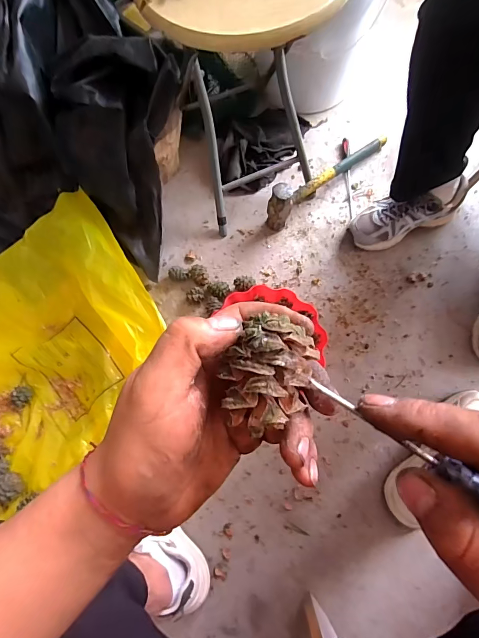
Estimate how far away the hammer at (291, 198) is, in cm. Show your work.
Edges: (269, 230), (386, 137)
Physical size across the line of sight ~ 33.8 cm
Size in pixels = sqrt((386 - 269)**2 + (230 - 137)**2) = 149 px
Focal length ~ 350 px
Depth = focal length * physical size / size in pixels = 350 * 33.8 / 149 = 79.4 cm
